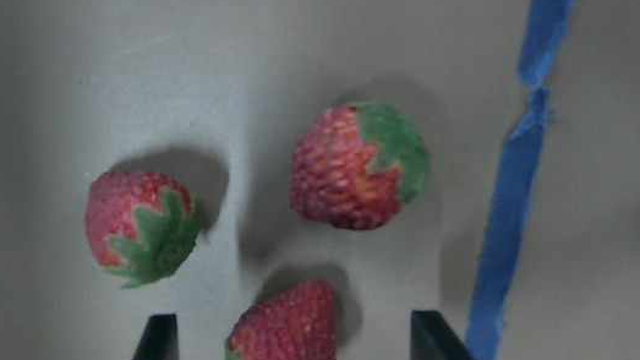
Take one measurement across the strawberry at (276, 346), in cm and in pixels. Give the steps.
True size ≈ 3.1 cm
Opposite edges: (225, 346), (335, 346)
Apparent size = 335 − 225 = 110 px
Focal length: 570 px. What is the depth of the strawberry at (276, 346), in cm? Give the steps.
Depth = focal length × true size / apparent size = 570 × 3.1 / 110 = 16.1 cm
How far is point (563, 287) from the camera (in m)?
0.157
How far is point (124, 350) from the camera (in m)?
0.192
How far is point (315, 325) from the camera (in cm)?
15.9
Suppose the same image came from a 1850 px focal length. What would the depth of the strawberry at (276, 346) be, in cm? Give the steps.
Depth = focal length × true size / apparent size = 1850 × 3.1 / 110 = 52.1 cm
